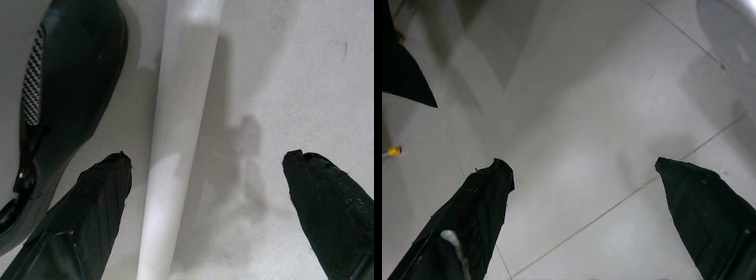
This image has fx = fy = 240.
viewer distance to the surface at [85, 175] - 0.08 meters
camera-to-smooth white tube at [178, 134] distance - 0.19 meters
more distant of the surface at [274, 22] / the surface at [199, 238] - the surface at [199, 238]
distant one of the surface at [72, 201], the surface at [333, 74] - the surface at [333, 74]
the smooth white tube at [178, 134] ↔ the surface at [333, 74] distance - 0.14 meters
